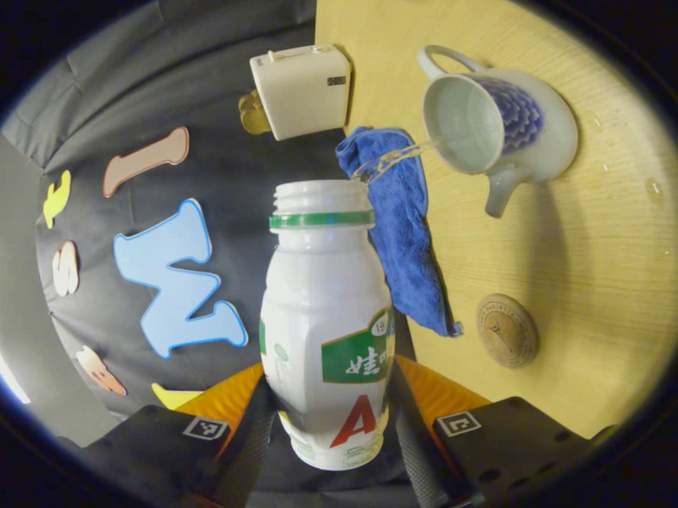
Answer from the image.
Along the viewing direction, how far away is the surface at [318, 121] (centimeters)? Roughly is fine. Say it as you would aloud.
Forty-four centimetres.
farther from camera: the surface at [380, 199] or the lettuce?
Not in view.
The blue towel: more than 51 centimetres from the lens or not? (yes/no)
No.
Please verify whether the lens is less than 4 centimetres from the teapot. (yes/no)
No.
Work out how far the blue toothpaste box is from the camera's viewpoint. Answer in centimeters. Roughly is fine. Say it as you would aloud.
No blue toothpaste box in view.
